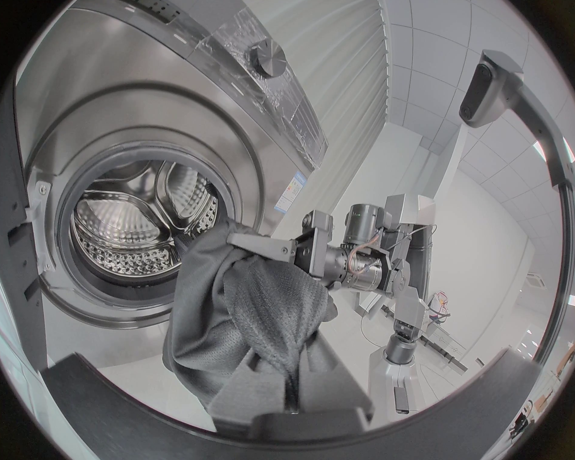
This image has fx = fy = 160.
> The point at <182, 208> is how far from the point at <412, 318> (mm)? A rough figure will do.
Just about 763 millimeters.
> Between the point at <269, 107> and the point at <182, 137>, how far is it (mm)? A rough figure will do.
Approximately 136 millimeters.
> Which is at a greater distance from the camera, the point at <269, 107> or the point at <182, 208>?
It would be the point at <182, 208>.
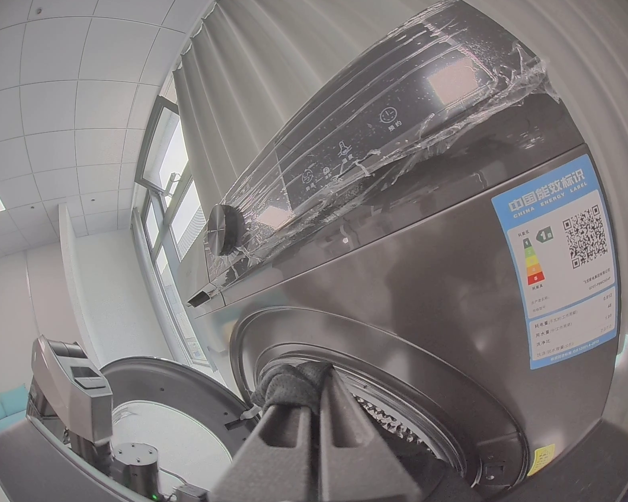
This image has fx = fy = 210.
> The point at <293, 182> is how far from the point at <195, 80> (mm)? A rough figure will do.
Just about 1758 millimeters.
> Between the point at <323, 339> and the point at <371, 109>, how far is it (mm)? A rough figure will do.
Approximately 195 millimeters.
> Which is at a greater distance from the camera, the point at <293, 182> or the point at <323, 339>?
It would be the point at <323, 339>.
